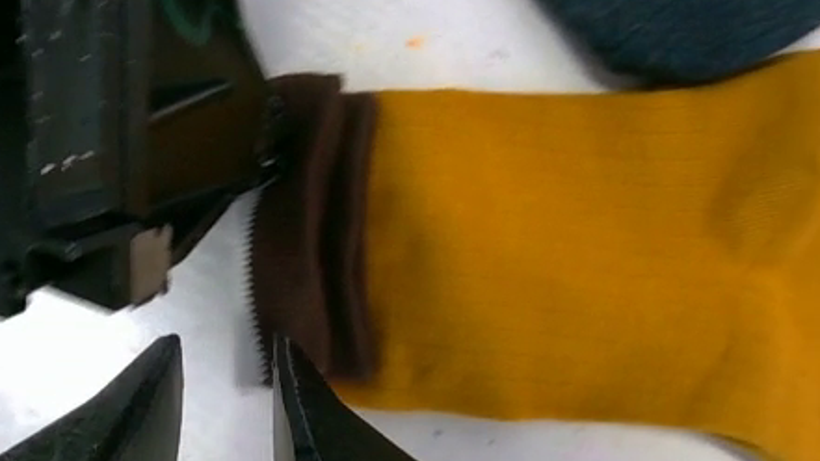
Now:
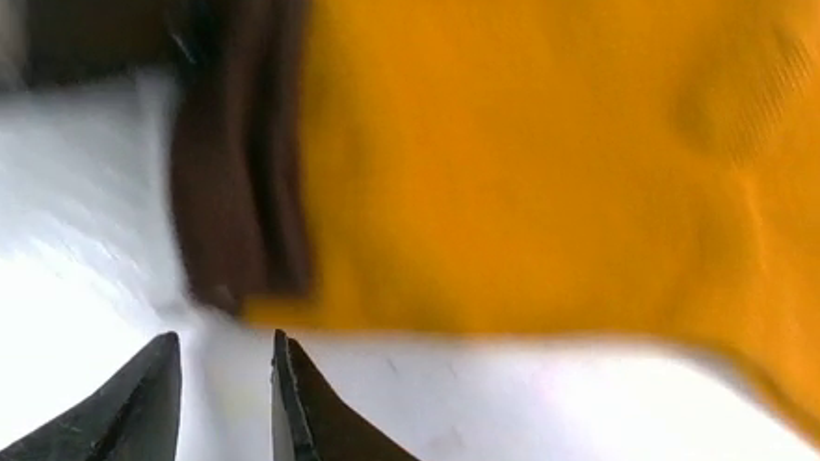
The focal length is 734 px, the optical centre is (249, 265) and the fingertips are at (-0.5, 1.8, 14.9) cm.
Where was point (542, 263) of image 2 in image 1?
[581, 356]
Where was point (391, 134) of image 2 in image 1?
[447, 235]
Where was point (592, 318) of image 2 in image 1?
[625, 408]
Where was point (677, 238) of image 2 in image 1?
[707, 338]
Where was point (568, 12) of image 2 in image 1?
[612, 126]
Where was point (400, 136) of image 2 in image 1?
[455, 237]
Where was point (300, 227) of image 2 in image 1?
[364, 316]
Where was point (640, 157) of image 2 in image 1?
[675, 261]
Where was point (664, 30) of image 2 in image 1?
[700, 146]
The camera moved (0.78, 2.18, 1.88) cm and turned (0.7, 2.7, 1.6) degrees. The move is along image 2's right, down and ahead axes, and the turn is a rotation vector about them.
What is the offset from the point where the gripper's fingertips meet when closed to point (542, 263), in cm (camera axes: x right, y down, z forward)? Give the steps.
In image 1: (581, 356)
Lens distortion: small
Corrected for the turn = (581, 356) rotated by (-0.7, -2.7, -1.6) degrees = (543, 355)
Disparity in y = 355 − 263 = 92 px
Pixels from centre = 355 − 265 = 90 px
Depth = (focal length × move down − pixels from centre × move ahead) ÷ disparity = (734 × 2.18 − 90 × 1.88) ÷ 92 = (1600.12 − 169.2) ÷ 92 = 1430.92 ÷ 92 = 15.6 cm
Right of the camera = (x − centre x) × depth ÷ focal length = (542 − 249) × 15.6 ÷ 734 = 6.2 cm
Down from the camera = (y − centre y) × depth ÷ focal length = (263 − 265) × 15.6 ÷ 734 = 0.0 cm
From the fingertips = (right, down, depth) − fingertips = (6.2, 0.0, 15.6) − (-0.5, 1.8, 14.9) = (6.7, -1.8, 0.7) cm
Is that point where the fingertips would close? no
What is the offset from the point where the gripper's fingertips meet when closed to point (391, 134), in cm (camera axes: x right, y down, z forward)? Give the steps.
In image 1: (447, 235)
Lens distortion: small
Corrected for the turn = (447, 235) rotated by (-0.7, -2.7, -1.6) degrees = (409, 239)
Disparity in y = 239 − 134 = 105 px
Pixels from centre = 239 − 265 = -26 px
Depth = (focal length × move down − pixels from centre × move ahead) ÷ disparity = (734 × 2.18 − (-26) × 1.88) ÷ 105 = (1600.12 − (-48.88)) ÷ 105 = 1649 ÷ 105 = 15.7 cm
Right of the camera = (x − centre x) × depth ÷ focal length = (391 − 249) × 15.7 ÷ 734 = 3.0 cm
Down from the camera = (y − centre y) × depth ÷ focal length = (134 − 265) × 15.7 ÷ 734 = -2.8 cm
From the fingertips = (right, down, depth) − fingertips = (3.0, -2.8, 15.7) − (-0.5, 1.8, 14.9) = (3.5, -4.6, 0.8) cm
Is that point where the fingertips would close? no
